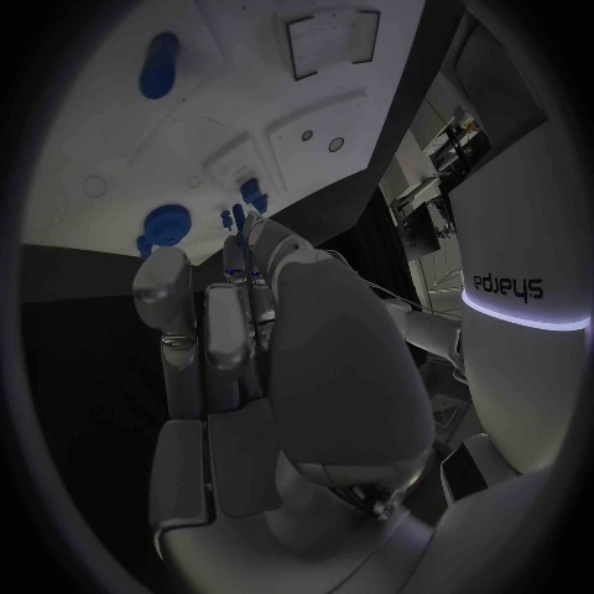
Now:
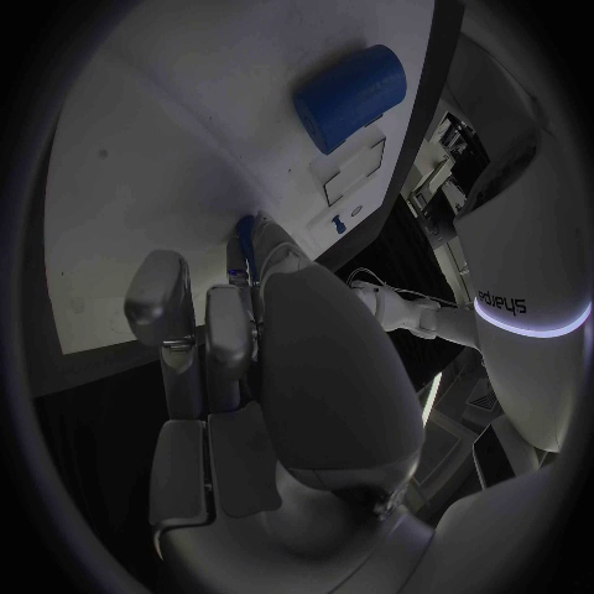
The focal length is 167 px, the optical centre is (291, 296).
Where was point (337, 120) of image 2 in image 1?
moved
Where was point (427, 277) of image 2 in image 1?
[398, 286]
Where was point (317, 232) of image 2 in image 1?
[281, 153]
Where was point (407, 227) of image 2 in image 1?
[385, 231]
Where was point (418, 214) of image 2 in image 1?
[398, 223]
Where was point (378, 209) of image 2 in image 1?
[361, 173]
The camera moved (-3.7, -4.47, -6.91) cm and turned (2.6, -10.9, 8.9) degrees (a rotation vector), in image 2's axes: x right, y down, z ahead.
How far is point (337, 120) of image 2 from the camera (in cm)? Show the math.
In image 1: it moved, so can't triangulate
Depth by eye ~ 6.1 cm
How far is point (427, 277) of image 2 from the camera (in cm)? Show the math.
In image 1: (398, 286)
Lens distortion: too large to triangulate
Depth by eye ~ 108.5 cm
